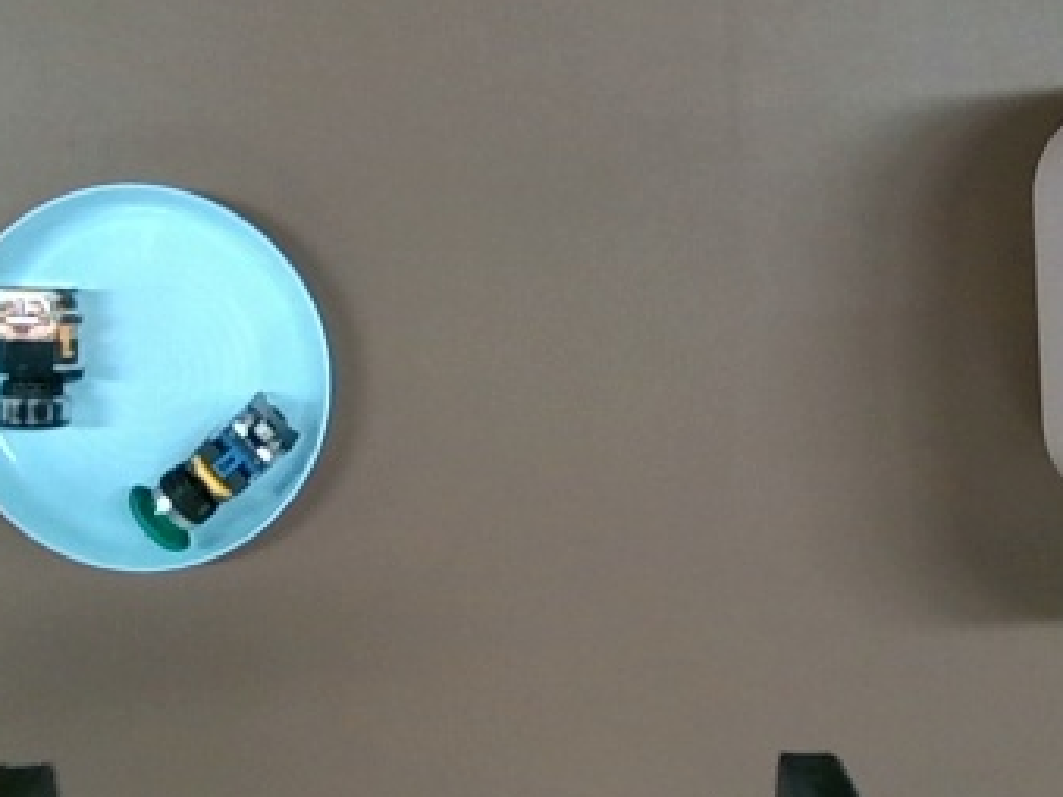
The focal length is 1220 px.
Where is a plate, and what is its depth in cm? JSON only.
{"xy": [167, 299], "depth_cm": 58.4}
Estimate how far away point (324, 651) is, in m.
0.601
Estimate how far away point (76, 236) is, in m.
0.581
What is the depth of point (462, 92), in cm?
57.4
